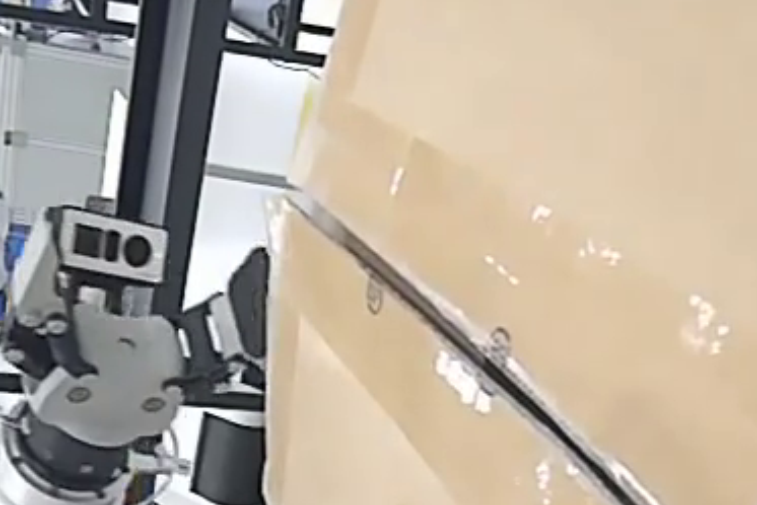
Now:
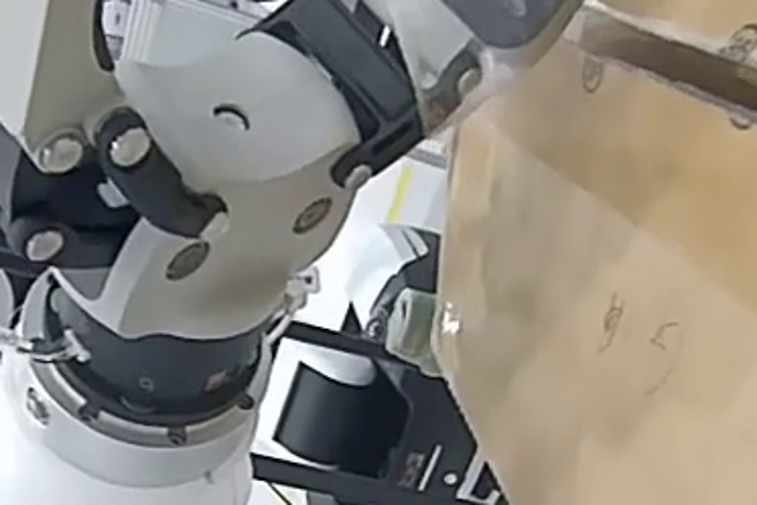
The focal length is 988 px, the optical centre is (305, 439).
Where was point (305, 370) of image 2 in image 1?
[212, 420]
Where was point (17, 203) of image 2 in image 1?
moved
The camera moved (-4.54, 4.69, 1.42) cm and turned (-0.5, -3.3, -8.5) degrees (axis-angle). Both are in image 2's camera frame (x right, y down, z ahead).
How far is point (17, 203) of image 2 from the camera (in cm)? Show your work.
Match in image 1: it moved, so can't triangulate
Depth ~ 19.6 cm
